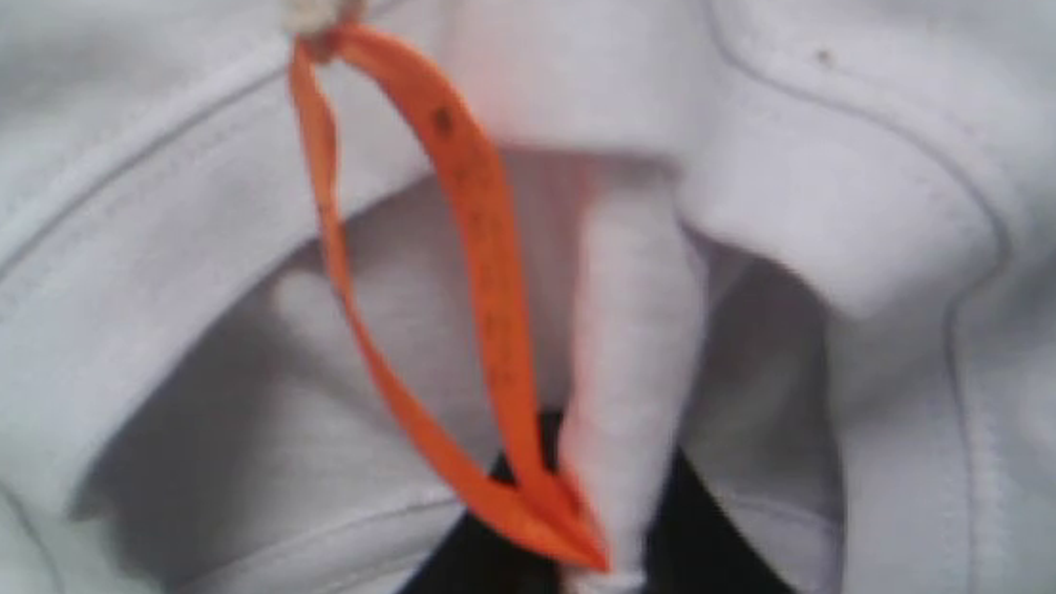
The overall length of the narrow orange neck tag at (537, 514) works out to 5.5 centimetres.
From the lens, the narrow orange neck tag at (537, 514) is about 8.9 centimetres away.
